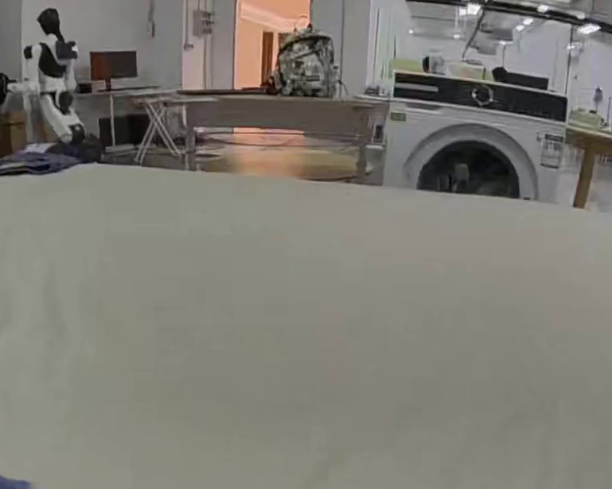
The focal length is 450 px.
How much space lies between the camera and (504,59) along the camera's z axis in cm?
684.6

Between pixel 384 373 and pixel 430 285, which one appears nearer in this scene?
pixel 384 373

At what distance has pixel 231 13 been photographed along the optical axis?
608.9cm

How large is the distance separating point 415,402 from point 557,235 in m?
0.559

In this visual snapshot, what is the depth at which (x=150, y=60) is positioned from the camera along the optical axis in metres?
5.785

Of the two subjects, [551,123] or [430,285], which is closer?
[430,285]

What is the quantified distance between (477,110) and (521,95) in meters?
0.153

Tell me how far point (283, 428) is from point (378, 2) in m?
6.923

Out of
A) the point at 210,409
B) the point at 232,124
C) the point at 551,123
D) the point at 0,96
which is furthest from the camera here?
the point at 0,96

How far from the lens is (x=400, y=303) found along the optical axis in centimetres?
45.4

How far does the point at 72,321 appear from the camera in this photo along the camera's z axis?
0.395 m

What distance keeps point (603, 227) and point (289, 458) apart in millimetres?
832

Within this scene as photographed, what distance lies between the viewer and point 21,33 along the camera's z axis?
399.4 cm

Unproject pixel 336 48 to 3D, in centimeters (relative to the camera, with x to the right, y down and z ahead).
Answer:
(38.7, -273.1, 592.5)

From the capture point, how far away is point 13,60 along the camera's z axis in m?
4.093

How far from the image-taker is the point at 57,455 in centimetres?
24.4

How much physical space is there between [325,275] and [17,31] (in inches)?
207.05

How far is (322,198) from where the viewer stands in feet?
2.845

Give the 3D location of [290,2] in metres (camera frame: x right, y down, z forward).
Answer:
(-0.268, -3.560, 6.098)

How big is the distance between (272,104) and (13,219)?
1075mm

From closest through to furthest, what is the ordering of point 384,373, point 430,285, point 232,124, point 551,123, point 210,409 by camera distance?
1. point 210,409
2. point 384,373
3. point 430,285
4. point 551,123
5. point 232,124

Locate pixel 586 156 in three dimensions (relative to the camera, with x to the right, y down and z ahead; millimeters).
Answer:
(929, -322, 1317)

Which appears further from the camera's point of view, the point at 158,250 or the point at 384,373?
the point at 158,250
